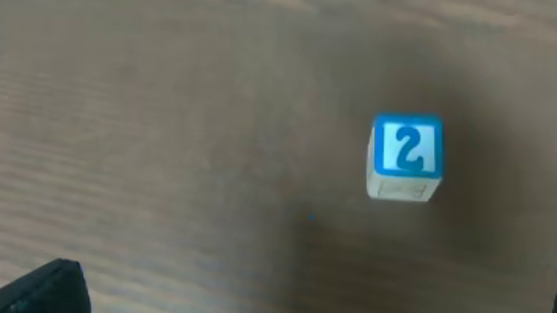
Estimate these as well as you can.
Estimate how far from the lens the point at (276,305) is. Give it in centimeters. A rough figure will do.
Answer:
23 centimeters
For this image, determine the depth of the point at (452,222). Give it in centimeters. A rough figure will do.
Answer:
24 centimeters
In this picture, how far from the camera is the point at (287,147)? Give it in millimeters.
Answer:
256 millimeters
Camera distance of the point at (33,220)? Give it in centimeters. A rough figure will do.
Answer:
25 centimeters
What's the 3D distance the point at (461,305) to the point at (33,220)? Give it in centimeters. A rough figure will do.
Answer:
20 centimeters
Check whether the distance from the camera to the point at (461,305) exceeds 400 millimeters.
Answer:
no
